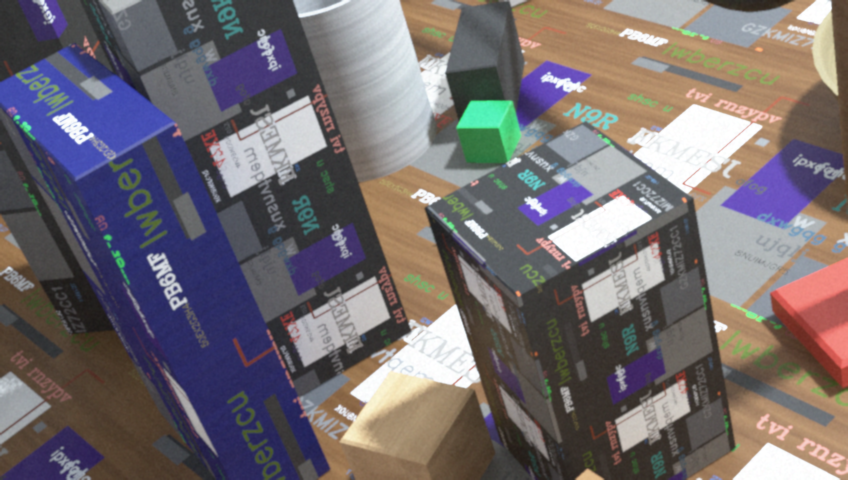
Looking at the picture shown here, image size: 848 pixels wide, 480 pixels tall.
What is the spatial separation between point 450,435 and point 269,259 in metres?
0.113

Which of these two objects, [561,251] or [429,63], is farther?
[429,63]

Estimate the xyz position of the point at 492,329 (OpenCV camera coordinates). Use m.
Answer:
(0.024, 0.032, 0.481)

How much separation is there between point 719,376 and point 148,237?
0.215 meters

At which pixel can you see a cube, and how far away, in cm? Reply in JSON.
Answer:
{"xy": [489, 132], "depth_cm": 70.2}

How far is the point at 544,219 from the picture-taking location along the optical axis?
46.0 centimetres

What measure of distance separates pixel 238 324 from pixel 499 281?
0.395 ft

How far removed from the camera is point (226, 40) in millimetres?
515

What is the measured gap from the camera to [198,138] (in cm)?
52.8

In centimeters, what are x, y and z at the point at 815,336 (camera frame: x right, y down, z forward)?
(15.7, 3.9, 54.2)

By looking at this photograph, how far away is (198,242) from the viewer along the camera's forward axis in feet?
1.602

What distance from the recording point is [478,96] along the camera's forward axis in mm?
724

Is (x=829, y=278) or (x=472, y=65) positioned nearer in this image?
(x=829, y=278)

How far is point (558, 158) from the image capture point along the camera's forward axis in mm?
485

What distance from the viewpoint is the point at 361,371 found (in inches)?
24.26

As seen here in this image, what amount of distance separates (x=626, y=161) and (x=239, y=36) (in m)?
0.157

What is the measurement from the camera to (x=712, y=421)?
51.1 centimetres

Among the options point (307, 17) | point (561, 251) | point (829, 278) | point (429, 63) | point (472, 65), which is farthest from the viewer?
point (429, 63)
